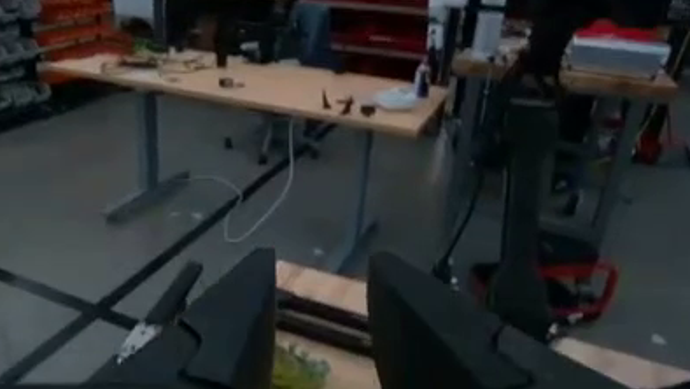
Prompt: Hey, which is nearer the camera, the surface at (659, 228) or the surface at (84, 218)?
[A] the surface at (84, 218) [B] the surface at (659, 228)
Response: [A]

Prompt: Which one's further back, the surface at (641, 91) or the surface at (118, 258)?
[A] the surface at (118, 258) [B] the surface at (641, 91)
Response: [A]

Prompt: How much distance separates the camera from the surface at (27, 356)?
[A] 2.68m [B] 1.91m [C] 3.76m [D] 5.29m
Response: [B]

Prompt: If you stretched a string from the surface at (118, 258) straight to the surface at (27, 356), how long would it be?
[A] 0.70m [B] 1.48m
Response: [A]

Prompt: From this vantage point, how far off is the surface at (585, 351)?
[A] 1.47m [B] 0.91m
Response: [B]

